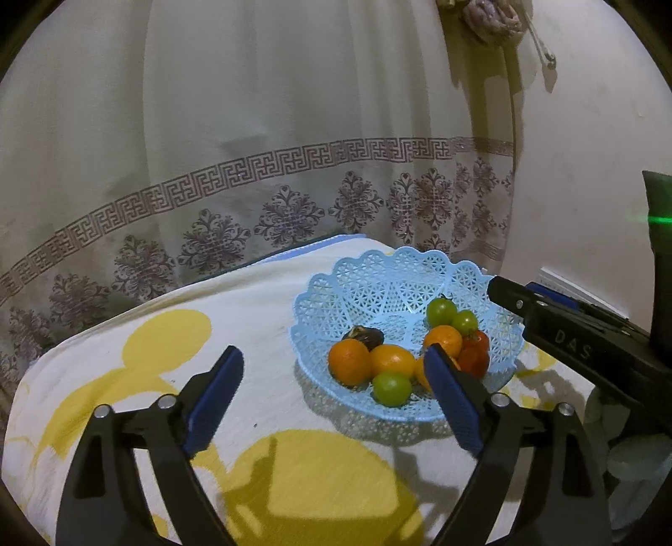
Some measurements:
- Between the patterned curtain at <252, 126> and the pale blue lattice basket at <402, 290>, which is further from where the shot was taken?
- The more distant is the patterned curtain.
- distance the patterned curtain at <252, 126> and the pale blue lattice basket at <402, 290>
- About 36.3 cm apart.
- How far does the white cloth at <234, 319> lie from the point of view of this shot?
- Roughly 31.6 cm from the viewpoint.
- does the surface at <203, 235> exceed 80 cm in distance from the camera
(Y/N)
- N
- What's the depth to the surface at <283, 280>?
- Depth: 36.6 cm.
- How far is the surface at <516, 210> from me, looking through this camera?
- Roughly 72.4 cm.
